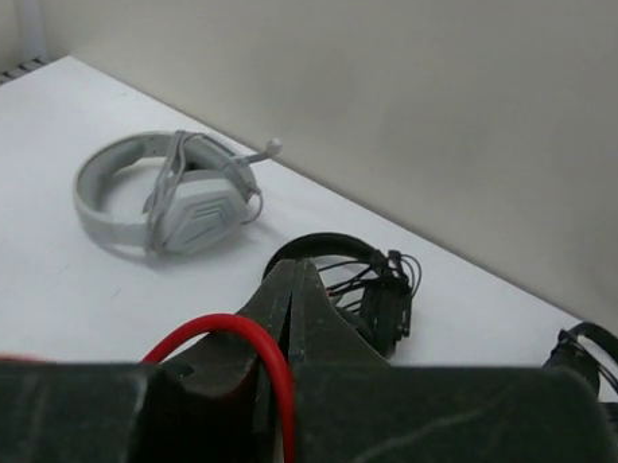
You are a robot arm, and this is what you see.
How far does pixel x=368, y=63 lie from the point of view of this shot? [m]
Around 0.622 metres.
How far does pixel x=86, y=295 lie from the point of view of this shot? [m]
Around 0.563 metres.
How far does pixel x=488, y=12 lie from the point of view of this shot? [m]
Around 0.525 metres.
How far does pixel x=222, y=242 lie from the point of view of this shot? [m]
Around 0.656 metres.
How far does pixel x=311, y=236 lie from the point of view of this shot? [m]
Around 0.644 metres.
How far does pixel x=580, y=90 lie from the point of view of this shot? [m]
Around 0.531 metres.
